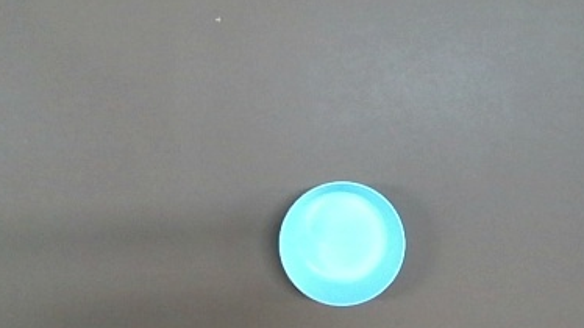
Is the breadth of the blue bowl smaller than 8.8 cm? Answer: no
How far away does the blue bowl sit from the point where this was shot? Report lengths in cm. No need to be exact. Answer: 61
